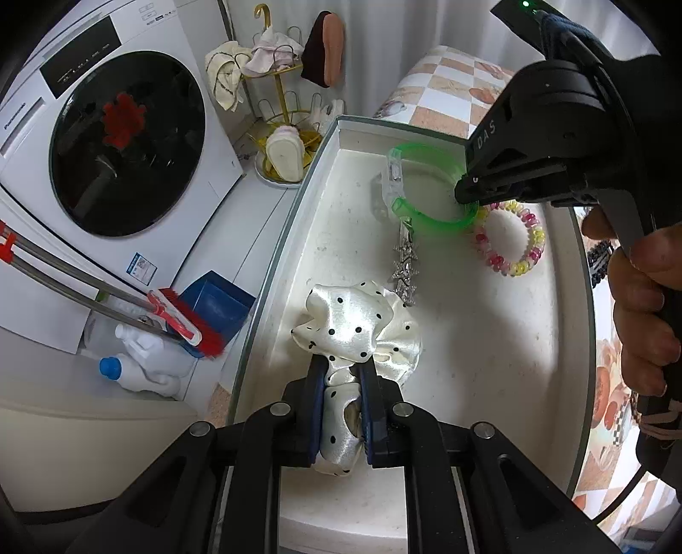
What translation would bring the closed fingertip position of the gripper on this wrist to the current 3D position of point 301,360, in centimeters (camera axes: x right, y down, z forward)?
(-2.4, 0.6, 1.7)

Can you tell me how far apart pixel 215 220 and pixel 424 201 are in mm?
907

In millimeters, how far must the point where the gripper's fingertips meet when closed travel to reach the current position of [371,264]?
66

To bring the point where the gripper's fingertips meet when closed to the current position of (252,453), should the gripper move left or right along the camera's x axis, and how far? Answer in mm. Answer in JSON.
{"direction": "left", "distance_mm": 23}

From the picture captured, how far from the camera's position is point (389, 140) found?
0.627 feet

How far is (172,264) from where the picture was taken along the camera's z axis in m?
0.739

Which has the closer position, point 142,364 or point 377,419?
point 377,419

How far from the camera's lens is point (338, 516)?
114 millimetres

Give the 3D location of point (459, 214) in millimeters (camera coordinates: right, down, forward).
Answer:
(87, -58, 179)

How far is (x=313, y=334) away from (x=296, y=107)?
3.666ft

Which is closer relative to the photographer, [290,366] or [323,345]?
[323,345]

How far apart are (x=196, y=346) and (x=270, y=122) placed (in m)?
1.054

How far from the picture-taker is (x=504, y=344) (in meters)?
0.146

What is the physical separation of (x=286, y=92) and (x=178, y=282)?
33.25 inches

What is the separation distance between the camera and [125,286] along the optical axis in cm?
57.1

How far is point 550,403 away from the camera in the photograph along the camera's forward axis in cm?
13.0

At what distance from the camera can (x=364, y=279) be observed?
0.540ft

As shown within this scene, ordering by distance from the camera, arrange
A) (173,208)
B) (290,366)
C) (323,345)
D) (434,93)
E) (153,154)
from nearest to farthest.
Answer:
(323,345), (290,366), (434,93), (153,154), (173,208)

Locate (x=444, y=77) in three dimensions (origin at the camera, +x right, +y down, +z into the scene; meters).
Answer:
(0.154, -0.326, 0.281)

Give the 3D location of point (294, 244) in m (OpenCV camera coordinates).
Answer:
(-0.030, -0.028, 0.158)

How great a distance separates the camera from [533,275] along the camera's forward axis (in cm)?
16.2

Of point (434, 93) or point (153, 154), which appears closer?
point (434, 93)

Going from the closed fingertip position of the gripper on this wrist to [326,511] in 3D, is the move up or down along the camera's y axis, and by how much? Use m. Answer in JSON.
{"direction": "down", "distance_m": 0.096}

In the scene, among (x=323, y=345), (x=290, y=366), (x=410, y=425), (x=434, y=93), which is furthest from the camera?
(x=434, y=93)

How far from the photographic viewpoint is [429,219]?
150 millimetres

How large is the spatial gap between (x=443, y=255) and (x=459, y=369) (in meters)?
0.075

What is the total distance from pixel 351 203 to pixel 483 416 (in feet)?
0.559
